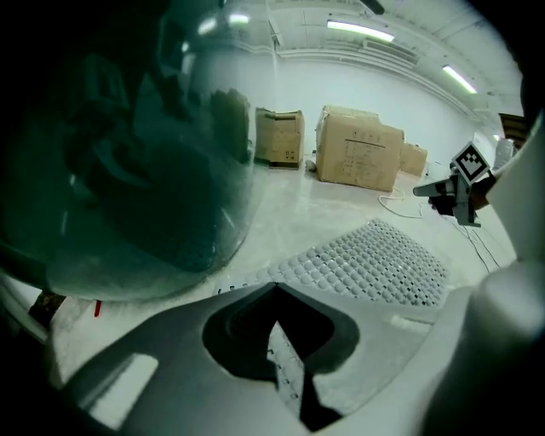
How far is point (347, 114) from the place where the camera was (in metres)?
0.837

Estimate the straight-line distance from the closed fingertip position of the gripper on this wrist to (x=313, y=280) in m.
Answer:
0.194

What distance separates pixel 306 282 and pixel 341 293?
0.260ft

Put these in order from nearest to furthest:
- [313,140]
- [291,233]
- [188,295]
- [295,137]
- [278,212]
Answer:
[188,295]
[291,233]
[278,212]
[295,137]
[313,140]

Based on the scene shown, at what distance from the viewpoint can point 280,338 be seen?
17.0cm

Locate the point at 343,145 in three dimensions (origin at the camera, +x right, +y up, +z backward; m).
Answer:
(0.448, 0.472, -0.686)

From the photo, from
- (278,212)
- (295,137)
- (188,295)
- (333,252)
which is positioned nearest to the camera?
(188,295)

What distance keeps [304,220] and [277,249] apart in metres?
0.176

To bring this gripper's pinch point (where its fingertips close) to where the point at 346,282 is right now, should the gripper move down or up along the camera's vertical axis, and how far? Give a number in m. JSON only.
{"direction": "down", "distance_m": 0.088}

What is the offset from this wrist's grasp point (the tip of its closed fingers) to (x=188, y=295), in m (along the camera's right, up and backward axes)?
(-0.191, -0.111, -0.118)

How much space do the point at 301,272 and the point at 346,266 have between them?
0.383ft

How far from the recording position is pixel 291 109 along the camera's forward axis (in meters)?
2.410

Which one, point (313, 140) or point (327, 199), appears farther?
point (313, 140)

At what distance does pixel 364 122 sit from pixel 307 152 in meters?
2.119

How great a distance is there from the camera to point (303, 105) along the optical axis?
2.305 metres

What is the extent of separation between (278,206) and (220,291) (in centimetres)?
40.2

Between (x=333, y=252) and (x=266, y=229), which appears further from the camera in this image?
(x=266, y=229)

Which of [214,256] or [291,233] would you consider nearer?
[214,256]

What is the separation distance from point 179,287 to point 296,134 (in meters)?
1.261

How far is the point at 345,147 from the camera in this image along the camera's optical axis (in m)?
0.692

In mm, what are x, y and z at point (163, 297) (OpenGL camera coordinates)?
(-247, -176, -211)

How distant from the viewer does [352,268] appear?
0.917 ft

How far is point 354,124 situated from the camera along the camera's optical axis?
598 millimetres

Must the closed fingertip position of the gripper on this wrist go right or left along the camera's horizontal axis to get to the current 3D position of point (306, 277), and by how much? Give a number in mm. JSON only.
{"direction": "right", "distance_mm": 70}

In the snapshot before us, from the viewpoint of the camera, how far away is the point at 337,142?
690 mm

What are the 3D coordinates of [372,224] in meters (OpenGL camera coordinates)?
(0.385, -0.018, -0.424)

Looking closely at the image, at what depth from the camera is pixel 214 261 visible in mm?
264
